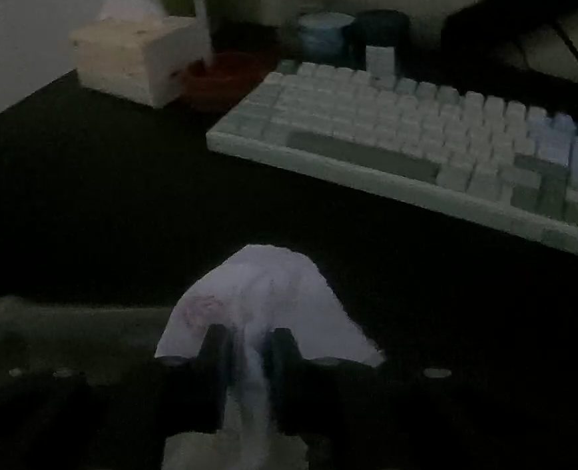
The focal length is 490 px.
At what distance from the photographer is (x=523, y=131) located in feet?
1.170

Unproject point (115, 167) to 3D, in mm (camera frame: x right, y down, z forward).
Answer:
(-150, -59, 415)

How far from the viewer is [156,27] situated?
0.462 m

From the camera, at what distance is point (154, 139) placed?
44.4cm

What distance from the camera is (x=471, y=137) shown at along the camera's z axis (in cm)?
35.9

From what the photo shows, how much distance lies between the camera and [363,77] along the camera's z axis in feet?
1.406

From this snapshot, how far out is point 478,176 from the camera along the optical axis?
331 mm

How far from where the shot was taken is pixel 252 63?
48.6 centimetres

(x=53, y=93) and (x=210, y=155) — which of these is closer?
(x=210, y=155)

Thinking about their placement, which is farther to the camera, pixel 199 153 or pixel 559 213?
pixel 199 153

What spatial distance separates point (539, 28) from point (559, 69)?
0.055 meters

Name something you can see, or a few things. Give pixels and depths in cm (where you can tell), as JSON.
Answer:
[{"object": "white cloth", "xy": [260, 290]}, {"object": "keyboard", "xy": [421, 141], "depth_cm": 36.2}]

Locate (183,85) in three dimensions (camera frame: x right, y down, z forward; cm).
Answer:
(-10.7, -15.4, 49.2)

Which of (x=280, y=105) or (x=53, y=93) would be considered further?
(x=53, y=93)

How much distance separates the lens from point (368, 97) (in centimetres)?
40.8

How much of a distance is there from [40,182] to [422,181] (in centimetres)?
32.1

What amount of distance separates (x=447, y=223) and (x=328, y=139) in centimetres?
11.1

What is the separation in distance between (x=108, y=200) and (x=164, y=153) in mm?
71
